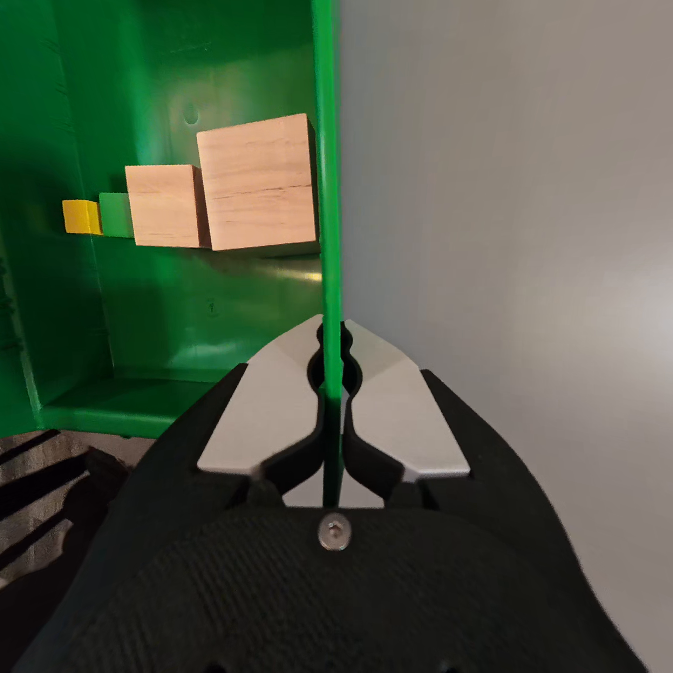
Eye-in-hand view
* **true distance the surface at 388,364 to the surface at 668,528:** 246 mm.
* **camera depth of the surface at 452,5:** 143 mm.
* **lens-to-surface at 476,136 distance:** 155 mm.
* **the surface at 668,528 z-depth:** 185 mm.
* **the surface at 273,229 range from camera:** 128 mm.
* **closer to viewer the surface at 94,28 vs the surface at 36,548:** The surface at 94,28.
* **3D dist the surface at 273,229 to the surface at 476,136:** 124 mm.
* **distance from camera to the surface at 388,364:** 99 mm.
